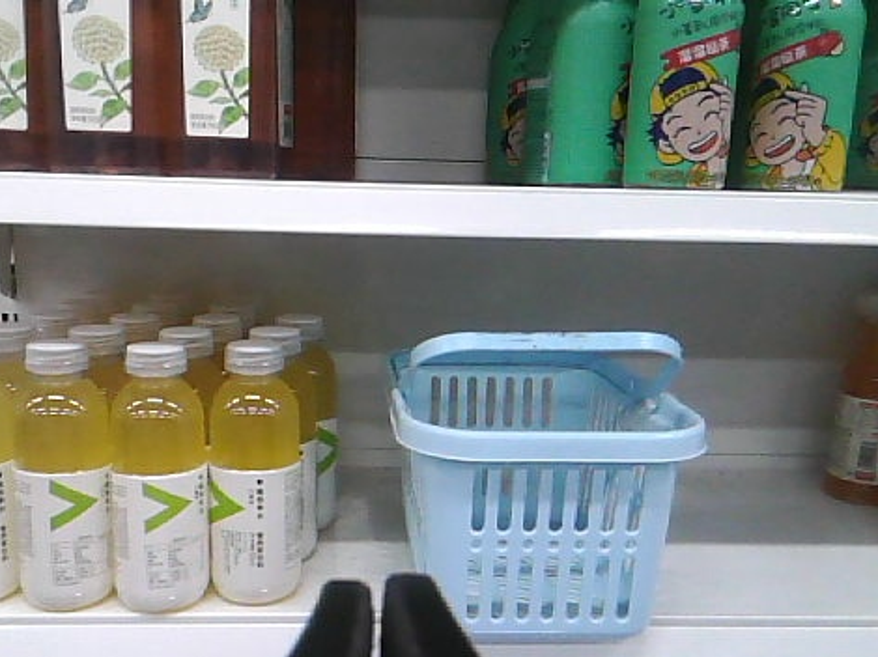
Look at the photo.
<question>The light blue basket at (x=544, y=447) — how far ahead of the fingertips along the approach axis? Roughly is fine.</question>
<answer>Around 0.40 m</answer>
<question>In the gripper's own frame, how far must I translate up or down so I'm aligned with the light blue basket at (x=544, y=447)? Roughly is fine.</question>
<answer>0.15 m down</answer>
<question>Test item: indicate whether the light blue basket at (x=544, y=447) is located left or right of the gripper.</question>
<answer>Right</answer>
